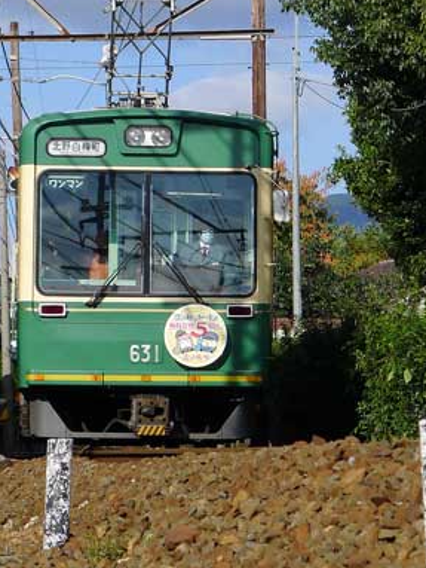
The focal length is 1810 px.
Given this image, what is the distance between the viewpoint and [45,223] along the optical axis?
17.2 meters

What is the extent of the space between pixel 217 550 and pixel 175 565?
0.18m

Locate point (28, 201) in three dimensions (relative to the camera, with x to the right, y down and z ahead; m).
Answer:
(-1.75, -0.78, 17.19)

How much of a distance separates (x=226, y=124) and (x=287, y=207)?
99cm

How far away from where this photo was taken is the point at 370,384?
15684 millimetres

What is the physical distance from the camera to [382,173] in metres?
37.4

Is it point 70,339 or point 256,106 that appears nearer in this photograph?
point 70,339

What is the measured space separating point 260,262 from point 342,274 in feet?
165

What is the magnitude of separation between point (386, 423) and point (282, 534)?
7.66m

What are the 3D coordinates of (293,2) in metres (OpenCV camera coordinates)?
(1.64, -5.78, 36.94)

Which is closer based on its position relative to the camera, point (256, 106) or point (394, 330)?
point (394, 330)

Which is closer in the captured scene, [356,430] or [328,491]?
[328,491]

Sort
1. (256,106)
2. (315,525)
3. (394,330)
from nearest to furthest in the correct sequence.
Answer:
(315,525)
(394,330)
(256,106)

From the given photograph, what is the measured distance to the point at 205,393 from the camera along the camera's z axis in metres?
17.6

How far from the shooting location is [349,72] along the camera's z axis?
34.7 m

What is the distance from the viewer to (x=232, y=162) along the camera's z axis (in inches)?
679

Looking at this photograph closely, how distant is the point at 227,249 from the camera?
1719 cm

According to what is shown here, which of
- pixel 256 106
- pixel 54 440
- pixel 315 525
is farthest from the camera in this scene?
pixel 256 106

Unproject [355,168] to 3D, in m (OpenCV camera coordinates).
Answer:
(3.04, -2.45, 38.39)

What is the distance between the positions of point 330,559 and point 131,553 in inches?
82.8

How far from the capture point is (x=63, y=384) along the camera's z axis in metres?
17.1

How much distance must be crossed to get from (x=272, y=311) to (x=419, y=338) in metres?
3.53

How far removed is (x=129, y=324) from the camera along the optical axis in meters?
17.0
